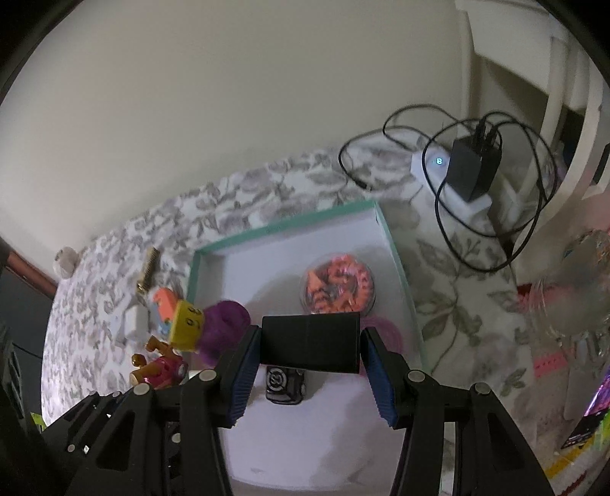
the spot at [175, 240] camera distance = 34.4 centimeters
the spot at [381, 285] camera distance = 21.8 centimeters
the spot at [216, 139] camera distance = 36.0 centimeters
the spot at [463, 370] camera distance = 16.1 centimeters
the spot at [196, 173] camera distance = 41.7 centimeters
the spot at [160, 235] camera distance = 36.9 centimeters
